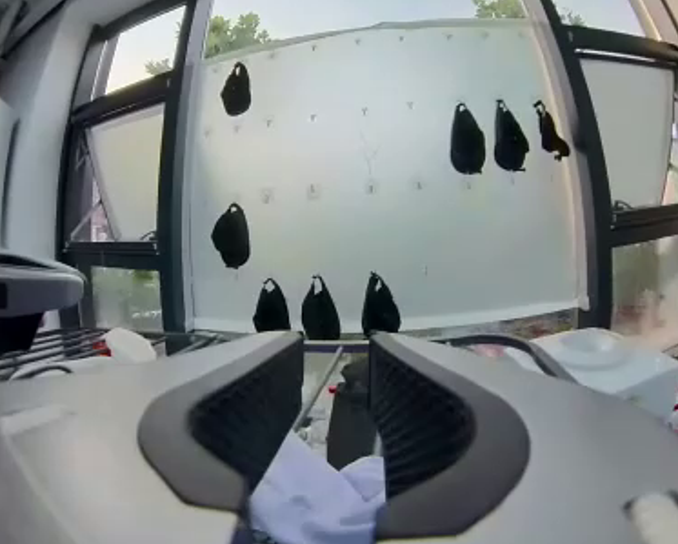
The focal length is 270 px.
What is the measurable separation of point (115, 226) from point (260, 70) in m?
1.18

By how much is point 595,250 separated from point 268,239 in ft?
4.09

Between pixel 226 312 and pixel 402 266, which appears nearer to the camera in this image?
pixel 402 266

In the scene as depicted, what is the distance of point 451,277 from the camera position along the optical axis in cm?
98.0

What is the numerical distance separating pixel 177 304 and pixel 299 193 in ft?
2.27

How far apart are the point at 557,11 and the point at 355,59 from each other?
3.067ft

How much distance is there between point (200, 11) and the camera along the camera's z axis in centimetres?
90.6

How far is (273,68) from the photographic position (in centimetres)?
95.9

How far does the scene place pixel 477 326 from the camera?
0.99 m

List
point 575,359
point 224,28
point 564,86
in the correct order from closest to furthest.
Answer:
point 575,359 → point 564,86 → point 224,28

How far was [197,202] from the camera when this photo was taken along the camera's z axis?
43.60 inches

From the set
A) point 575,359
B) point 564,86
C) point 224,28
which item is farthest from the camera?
point 224,28

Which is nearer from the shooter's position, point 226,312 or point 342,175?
point 342,175

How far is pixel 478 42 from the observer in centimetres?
80.0

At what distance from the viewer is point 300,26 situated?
3.002 feet

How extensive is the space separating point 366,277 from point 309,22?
1.15 m

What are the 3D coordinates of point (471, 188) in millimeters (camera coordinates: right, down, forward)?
(491, -288, 915)

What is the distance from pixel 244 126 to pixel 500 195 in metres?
1.08

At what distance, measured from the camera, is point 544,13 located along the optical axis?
0.64 m

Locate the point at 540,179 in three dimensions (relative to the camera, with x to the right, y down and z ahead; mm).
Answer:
(772, -312, 863)

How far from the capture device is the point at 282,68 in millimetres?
952

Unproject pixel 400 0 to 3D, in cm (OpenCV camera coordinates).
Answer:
(28.5, -117.3, 82.3)
